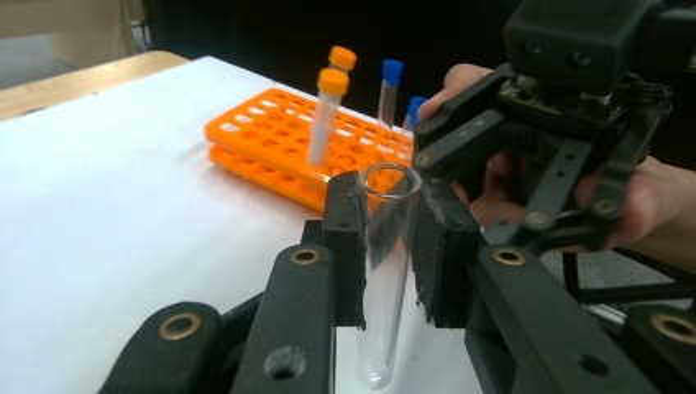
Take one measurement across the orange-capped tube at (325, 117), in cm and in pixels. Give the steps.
True span: about 8.2 cm
Edge pixels: (316, 165), (335, 69)
Span in pixels = sqrt((335 - 316)^2 + (165 - 69)^2) = 98 px
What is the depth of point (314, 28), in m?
1.116
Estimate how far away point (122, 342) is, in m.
0.214
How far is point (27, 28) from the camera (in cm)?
129.8
